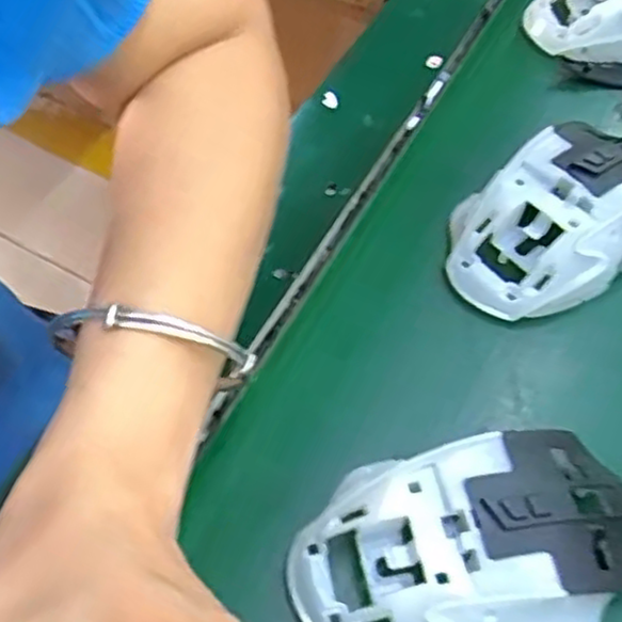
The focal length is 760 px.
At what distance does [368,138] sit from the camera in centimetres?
36.3

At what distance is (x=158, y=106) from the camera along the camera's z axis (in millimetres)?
264

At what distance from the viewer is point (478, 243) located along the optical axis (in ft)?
1.053

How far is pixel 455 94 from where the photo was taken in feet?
1.353

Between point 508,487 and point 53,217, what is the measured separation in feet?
3.907

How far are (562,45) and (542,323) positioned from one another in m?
0.170

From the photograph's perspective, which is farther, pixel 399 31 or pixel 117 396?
pixel 399 31

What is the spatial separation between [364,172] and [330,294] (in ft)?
0.195

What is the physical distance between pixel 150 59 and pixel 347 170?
0.370ft

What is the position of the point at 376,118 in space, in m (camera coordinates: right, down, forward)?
(0.032, -0.094, 0.368)

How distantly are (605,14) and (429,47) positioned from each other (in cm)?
8.9

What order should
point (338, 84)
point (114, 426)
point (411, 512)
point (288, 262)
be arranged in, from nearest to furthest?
1. point (114, 426)
2. point (411, 512)
3. point (288, 262)
4. point (338, 84)

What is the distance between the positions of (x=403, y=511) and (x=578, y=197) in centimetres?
14.9

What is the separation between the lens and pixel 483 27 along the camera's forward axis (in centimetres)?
42.2

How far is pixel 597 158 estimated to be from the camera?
31.7 cm

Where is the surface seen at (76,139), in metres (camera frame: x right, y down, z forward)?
(-0.403, -0.296, 1.272)

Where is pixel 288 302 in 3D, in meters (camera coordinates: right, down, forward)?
(-0.010, -0.004, 0.320)

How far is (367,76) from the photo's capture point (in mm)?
383

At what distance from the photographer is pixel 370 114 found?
368 mm

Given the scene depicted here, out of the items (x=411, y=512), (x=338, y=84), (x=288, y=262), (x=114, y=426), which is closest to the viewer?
(x=114, y=426)

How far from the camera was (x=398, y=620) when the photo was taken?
237 millimetres

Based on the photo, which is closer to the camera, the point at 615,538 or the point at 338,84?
the point at 615,538

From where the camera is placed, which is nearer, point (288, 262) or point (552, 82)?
point (288, 262)
